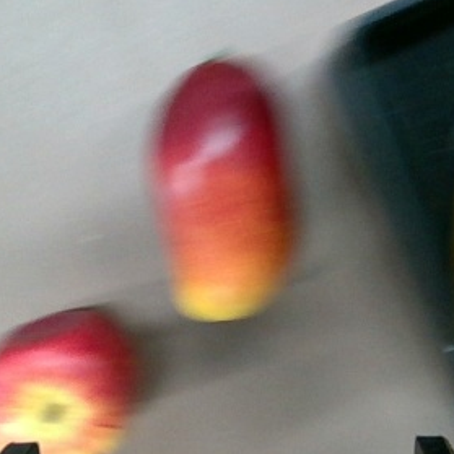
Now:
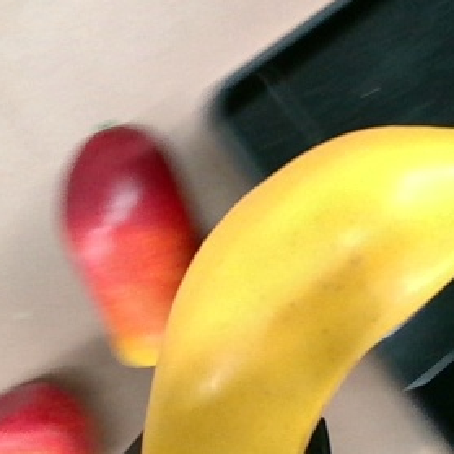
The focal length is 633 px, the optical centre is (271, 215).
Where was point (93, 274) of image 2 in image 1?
[173, 209]
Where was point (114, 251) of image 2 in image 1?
[199, 189]
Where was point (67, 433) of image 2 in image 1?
[112, 367]
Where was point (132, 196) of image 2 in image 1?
[229, 134]
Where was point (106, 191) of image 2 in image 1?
[204, 124]
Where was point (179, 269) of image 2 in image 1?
[264, 221]
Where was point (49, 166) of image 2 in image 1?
[152, 90]
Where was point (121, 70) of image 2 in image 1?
[246, 3]
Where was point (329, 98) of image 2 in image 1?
out of view
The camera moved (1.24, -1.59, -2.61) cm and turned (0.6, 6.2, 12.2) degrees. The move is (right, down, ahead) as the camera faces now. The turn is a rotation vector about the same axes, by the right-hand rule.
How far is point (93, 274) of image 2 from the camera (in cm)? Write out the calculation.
Match in image 1: (173, 209)
Lens distortion: small
Corrected for the turn = (173, 209) rotated by (-0.6, -6.2, -12.2) degrees = (104, 244)
Parallax in y = 244 - 274 = -30 px
Pixels from centre = 244 - 215 = 29 px
Depth = (focal length * move down - pixels from centre * move ahead) / parallax = (633 * (-1.59) - 29 * (-2.61)) / (-30) = (-1006.47 - (-75.69)) / (-30) = -930.78 / (-30) = 31.0 cm
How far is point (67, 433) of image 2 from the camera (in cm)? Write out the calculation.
Match in image 1: (112, 367)
Lens distortion: small
Corrected for the turn = (112, 367) rotated by (-0.6, -6.2, -12.2) degrees = (75, 417)
Parallax in y = 417 - 433 = -16 px
Pixels from centre = 417 - 215 = 202 px
Depth = (focal length * move down - pixels from centre * move ahead) / parallax = (633 * (-1.59) - 202 * (-2.61)) / (-16) = (-1006.47 - (-527.22)) / (-16) = -479.25 / (-16) = 30.0 cm
